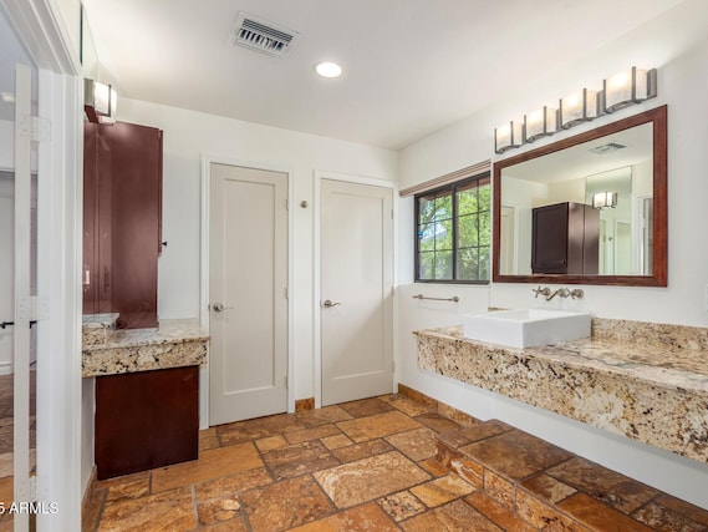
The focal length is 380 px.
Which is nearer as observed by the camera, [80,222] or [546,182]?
[80,222]

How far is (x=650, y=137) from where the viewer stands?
181 centimetres

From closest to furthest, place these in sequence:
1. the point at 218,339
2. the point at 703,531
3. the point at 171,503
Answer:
the point at 703,531 → the point at 171,503 → the point at 218,339

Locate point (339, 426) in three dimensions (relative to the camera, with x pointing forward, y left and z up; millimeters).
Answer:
(2991, 113, -1267)

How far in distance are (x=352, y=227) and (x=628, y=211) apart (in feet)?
7.38

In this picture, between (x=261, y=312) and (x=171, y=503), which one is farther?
(x=261, y=312)

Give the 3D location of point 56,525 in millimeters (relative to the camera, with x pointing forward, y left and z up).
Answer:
(1565, 1189, -1038)

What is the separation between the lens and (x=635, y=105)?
73.5 inches

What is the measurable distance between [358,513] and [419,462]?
63 cm

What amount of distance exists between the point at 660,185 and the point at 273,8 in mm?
2025

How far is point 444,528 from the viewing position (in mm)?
1760

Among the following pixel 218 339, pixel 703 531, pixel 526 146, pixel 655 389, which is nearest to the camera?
pixel 655 389

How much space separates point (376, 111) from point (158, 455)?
2.76 m

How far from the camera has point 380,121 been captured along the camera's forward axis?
310cm

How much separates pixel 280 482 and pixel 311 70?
246 cm

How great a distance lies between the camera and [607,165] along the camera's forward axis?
1.99m

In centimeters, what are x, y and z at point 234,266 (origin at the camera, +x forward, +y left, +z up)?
(313, 97, 0)

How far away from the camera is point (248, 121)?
10.4 ft

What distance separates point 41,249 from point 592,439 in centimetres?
276

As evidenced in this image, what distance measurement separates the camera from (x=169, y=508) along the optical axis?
1.96 meters

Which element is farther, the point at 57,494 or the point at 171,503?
the point at 171,503

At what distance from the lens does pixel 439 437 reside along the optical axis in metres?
2.40

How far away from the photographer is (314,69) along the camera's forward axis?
7.59 feet
